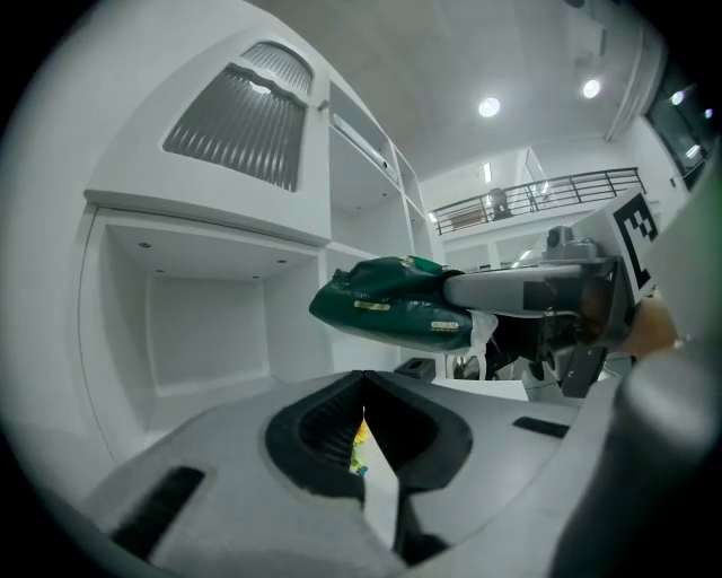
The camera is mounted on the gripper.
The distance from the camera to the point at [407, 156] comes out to 3517 millimetres.
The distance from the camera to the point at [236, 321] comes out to 326 millimetres.
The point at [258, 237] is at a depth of 179 millimetres.
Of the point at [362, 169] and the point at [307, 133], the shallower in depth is the point at [307, 133].
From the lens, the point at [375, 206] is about 667 millimetres away.
